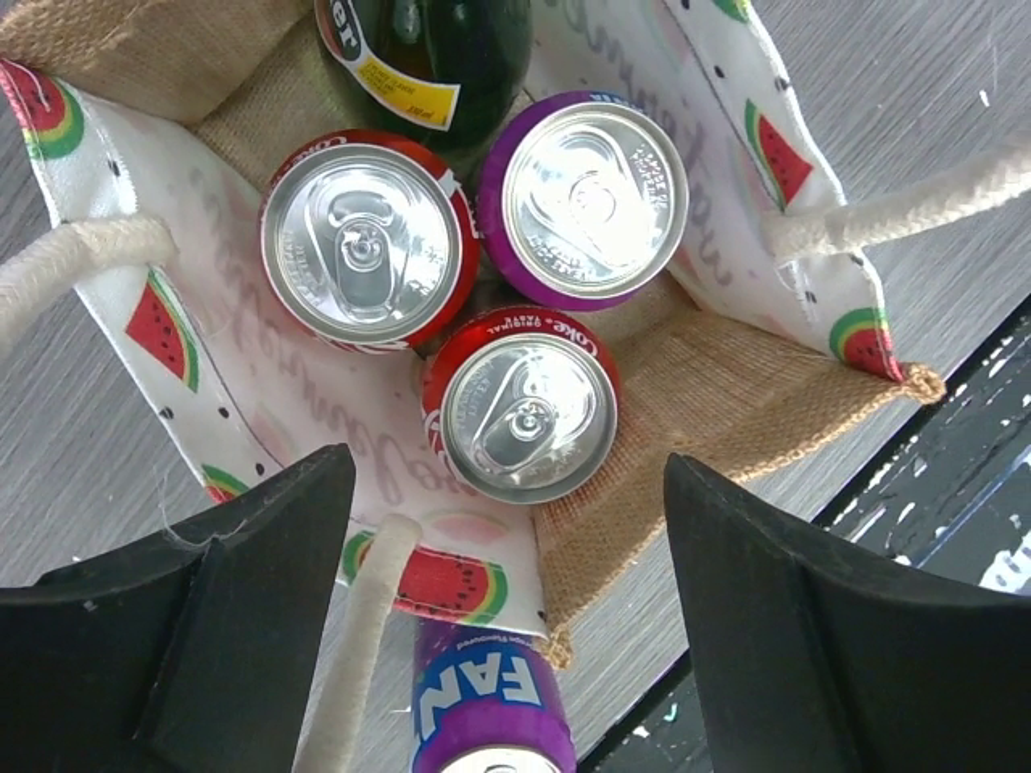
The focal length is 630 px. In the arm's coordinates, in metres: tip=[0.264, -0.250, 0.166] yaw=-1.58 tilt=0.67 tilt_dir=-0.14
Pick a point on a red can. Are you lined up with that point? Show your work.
Red can: at (521, 403)
Where the gripper would land if lowered straight down: (493, 417)
Offset right in the picture ≈ 0.008 m
Offset up in the picture ≈ 0.005 m
Picture right, in the arm's axes = (cos(yaw), sin(yaw)) = (cos(-1.58), sin(-1.58)) = (-0.009, -1.000)
Picture up, in the arm's axes = (-sin(yaw), cos(yaw)) = (1.000, -0.009)
Move = offset right × picture right + offset up × picture up = 0.008 × (-0.009, -1.000) + 0.005 × (1.000, -0.009) = (0.005, -0.008) m
New position = tip + move = (0.264, -0.250) + (0.005, -0.008) = (0.269, -0.258) m
Length of the move = √(0.005² + (-0.008)²) = 0.009 m
Lined up (within 0.02 m)? 0.009 < 0.02, so yes
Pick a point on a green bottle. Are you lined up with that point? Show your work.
Green bottle: at (438, 65)
Where the gripper would land if lowered straight down: (493, 417)
Offset right in the picture ≈ -0.015 m
Offset up in the picture ≈ 0.095 m
Picture right, in the arm's axes = (cos(yaw), sin(yaw)) = (cos(-1.58), sin(-1.58)) = (-0.009, -1.000)
Picture up, in the arm's axes = (-sin(yaw), cos(yaw)) = (1.000, -0.009)
Move = offset right × picture right + offset up × picture up = -0.015 × (-0.009, -1.000) + 0.095 × (1.000, -0.009) = (0.095, 0.014) m
New position = tip + move = (0.264, -0.250) + (0.095, 0.014) = (0.359, -0.236) m
Length of the move = √(0.095² + 0.014²) = 0.096 m
Lined up (within 0.02 m)? 0.096 ≥ 0.02, so no
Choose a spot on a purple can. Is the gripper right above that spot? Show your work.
Purple can: at (485, 691)
Where the gripper would land if lowered straight down: (493, 417)
Offset right in the picture ≈ 0.000 m
Offset up in the picture ≈ -0.116 m
Picture right, in the arm's axes = (cos(yaw), sin(yaw)) = (cos(-1.58), sin(-1.58)) = (-0.009, -1.000)
Picture up, in the arm's axes = (-sin(yaw), cos(yaw)) = (1.000, -0.009)
Move = offset right × picture right + offset up × picture up = 0.000 × (-0.009, -1.000) + (-0.116) × (1.000, -0.009) = (-0.116, 0.001) m
New position = tip + move = (0.264, -0.250) + (-0.116, 0.001) = (0.148, -0.249) m
Length of the move = √((-0.116)² + 0.001²) = 0.116 m
Lined up (within 0.02 m)? 0.116 ≥ 0.02, so no
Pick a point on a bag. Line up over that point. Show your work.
Bag: at (173, 105)
Where the gripper would land if lowered straight down: (493, 417)
Offset right in the picture ≈ -0.103 m
Offset up in the picture ≈ 0.094 m
Picture right, in the arm's axes = (cos(yaw), sin(yaw)) = (cos(-1.58), sin(-1.58)) = (-0.009, -1.000)
Picture up, in the arm's axes = (-sin(yaw), cos(yaw)) = (1.000, -0.009)
Move = offset right × picture right + offset up × picture up = -0.103 × (-0.009, -1.000) + 0.094 × (1.000, -0.009) = (0.095, 0.102) m
New position = tip + move = (0.264, -0.250) + (0.095, 0.102) = (0.359, -0.148) m
Length of the move = √(0.095² + 0.102²) = 0.139 m
Lined up already (within 0.02 m)? 0.139 ≥ 0.02, so no
